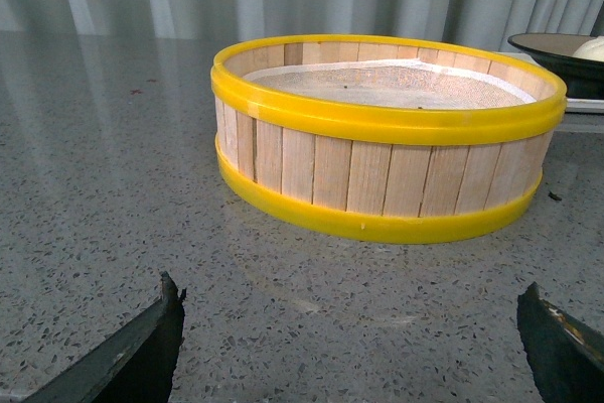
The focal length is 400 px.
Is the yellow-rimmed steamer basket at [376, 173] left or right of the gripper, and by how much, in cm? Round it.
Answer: right: 2
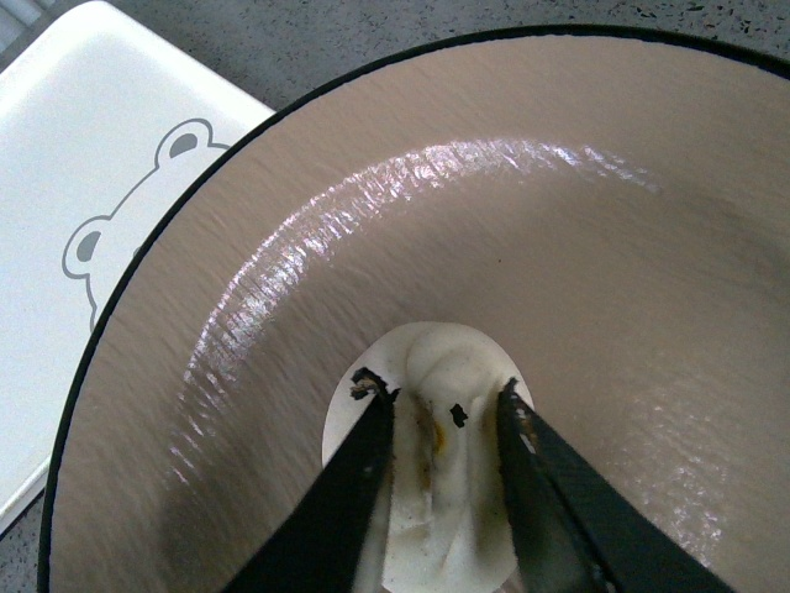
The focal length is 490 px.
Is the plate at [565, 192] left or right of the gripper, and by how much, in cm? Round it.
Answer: right: 4
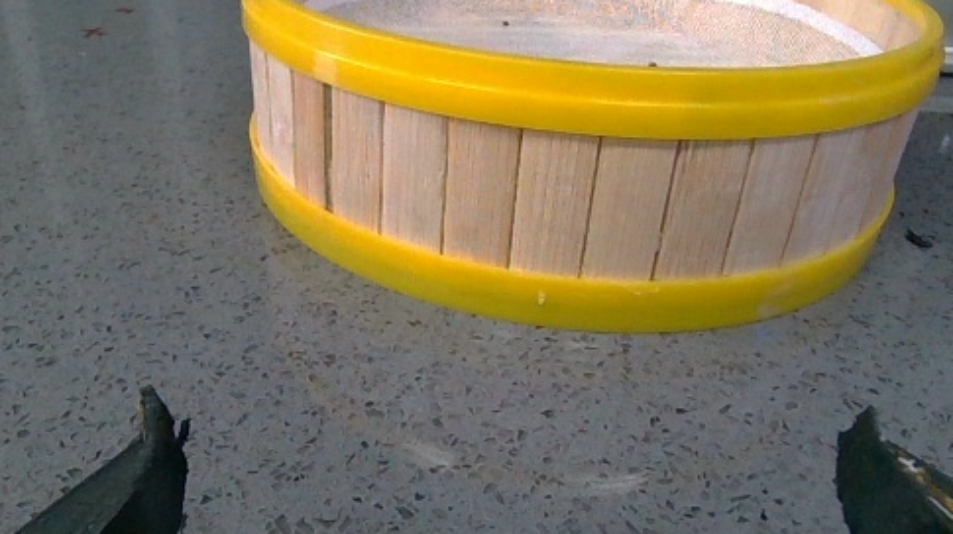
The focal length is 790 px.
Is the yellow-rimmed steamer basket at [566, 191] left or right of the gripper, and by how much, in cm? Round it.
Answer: right: 2
